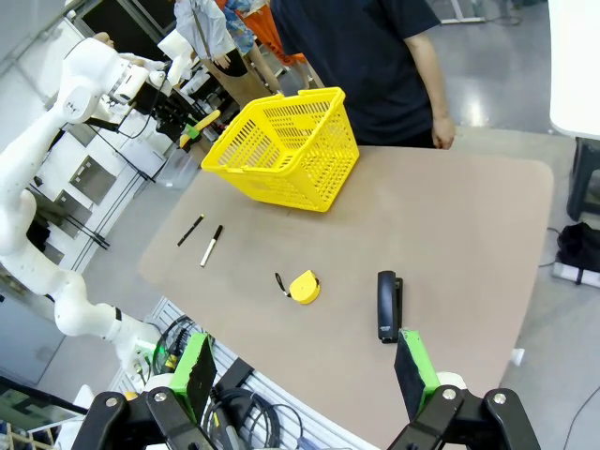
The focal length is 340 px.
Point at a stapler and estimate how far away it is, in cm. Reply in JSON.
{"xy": [387, 304], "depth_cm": 52.7}
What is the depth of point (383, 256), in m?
0.638
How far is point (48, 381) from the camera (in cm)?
310.3
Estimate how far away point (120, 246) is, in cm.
366.2
